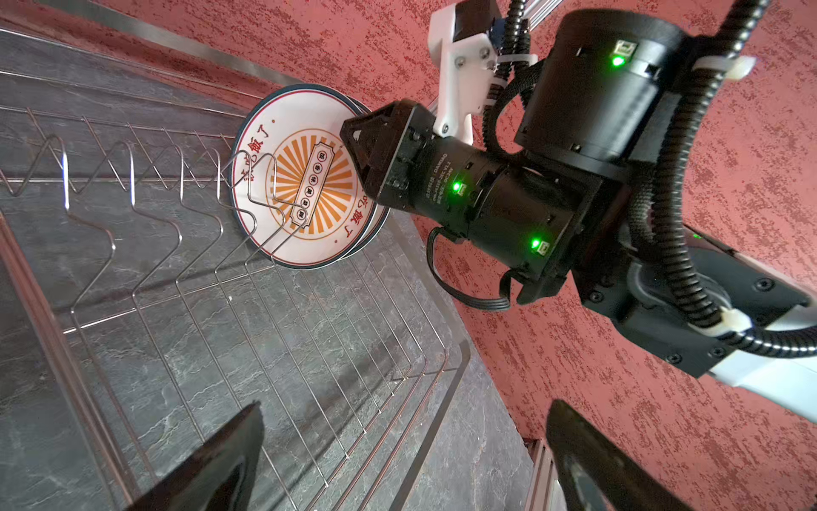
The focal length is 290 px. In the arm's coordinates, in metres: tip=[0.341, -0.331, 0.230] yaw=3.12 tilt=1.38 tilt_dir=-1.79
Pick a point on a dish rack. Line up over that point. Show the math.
Dish rack: pixel (177, 328)
Going straight down, the gripper lands: below the picture
Offset right in the picture ≈ -0.059 m
Offset up in the picture ≈ 0.108 m
Picture right, in the arm's axes = (cos(yaw), sin(yaw)) = (cos(3.12), sin(3.12)) = (-1.000, 0.022)
Picture up, in the arm's axes = (-sin(yaw), cos(yaw)) = (-0.022, -1.000)
Move = offset right · picture right + offset up · picture up = -0.059 · (-1.000, 0.022) + 0.108 · (-0.022, -1.000) = (0.057, -0.109) m
Target = tip + move = (0.341, -0.331) + (0.057, -0.109) = (0.398, -0.440) m
Length of the move = √(0.057² + (-0.109)²) = 0.123 m
Already lined up (within 0.02 m)? 0.123 ≥ 0.02, so no
